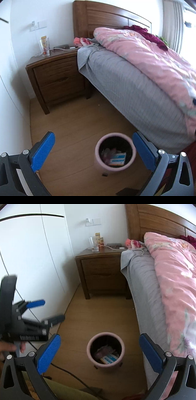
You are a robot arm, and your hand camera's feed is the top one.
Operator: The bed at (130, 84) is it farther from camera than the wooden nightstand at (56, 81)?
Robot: no
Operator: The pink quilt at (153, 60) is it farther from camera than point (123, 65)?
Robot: no
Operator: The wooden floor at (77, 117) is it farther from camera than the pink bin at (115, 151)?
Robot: yes
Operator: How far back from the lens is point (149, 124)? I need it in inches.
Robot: about 14.1 in
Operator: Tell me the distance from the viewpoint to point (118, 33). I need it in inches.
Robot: about 26.2 in
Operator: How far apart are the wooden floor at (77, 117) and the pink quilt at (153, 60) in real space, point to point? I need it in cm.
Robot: about 68.5 cm
